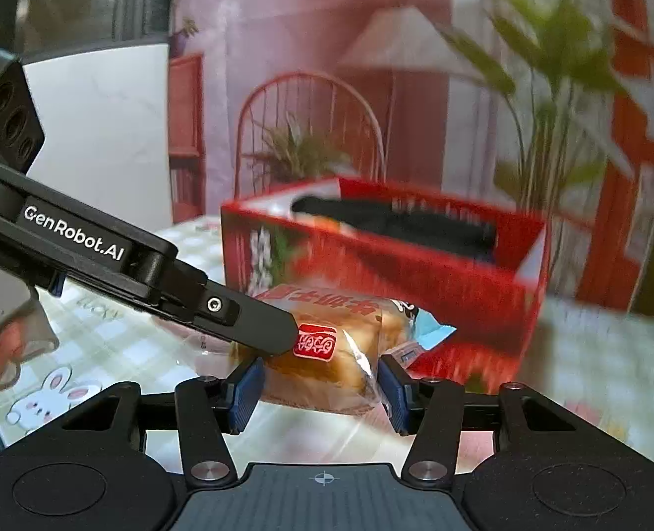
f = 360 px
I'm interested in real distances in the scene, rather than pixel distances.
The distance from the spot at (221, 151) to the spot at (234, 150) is 2.2 in.
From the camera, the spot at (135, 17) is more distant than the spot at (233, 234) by 26.5 in.
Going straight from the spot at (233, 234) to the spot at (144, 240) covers 10.6 in.
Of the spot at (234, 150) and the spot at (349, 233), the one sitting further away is the spot at (234, 150).
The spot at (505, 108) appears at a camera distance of 20.3 in.
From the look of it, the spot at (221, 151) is 36.8 in from the camera.
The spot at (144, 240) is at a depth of 4.1 in.
